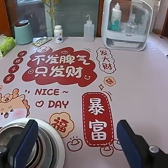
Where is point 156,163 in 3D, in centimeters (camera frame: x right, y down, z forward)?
(4.6, 4.9, 6.7)

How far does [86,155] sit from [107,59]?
0.469m

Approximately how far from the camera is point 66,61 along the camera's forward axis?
2.127 feet

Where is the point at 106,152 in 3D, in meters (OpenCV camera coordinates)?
(0.064, 0.193, 0.348)

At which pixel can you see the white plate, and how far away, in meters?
(58, 146), 0.339 meters

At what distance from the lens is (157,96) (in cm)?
50.3

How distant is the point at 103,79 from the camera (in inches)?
22.11

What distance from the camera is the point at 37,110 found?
0.439 m

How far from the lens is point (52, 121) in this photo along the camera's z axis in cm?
41.4

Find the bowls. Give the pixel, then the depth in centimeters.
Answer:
(5, 133), 28.0 centimeters

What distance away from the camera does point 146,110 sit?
1.496 ft

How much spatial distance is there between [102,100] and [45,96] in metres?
0.209

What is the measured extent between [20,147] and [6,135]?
258 mm

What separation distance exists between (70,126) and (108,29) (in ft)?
1.673

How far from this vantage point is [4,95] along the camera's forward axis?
478 mm

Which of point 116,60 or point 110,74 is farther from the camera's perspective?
point 116,60

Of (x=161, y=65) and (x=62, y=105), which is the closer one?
(x=62, y=105)

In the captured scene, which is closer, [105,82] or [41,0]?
[105,82]

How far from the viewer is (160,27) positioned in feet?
9.423
